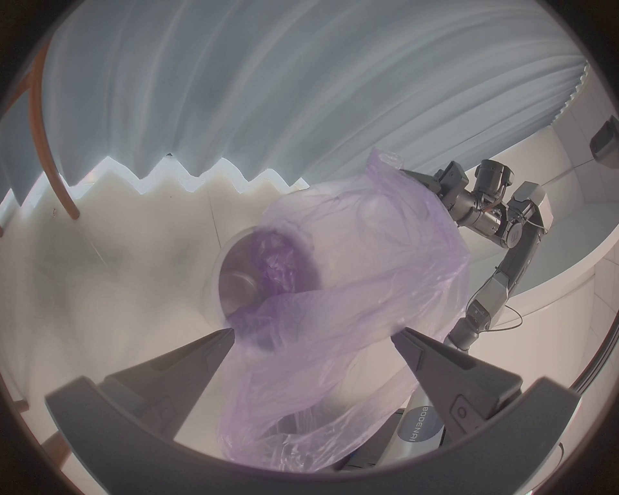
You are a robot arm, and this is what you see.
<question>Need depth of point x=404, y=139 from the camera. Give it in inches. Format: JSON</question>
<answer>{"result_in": 25.2}</answer>
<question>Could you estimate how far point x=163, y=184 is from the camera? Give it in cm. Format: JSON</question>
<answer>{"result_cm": 38.0}</answer>
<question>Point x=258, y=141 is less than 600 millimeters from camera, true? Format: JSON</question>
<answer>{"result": true}</answer>
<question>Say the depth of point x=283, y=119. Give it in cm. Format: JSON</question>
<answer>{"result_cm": 38.1}</answer>
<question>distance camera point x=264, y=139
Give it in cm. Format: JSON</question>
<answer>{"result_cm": 43.3}</answer>
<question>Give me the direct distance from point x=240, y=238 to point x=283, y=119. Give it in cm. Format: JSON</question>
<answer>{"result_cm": 36.2}</answer>
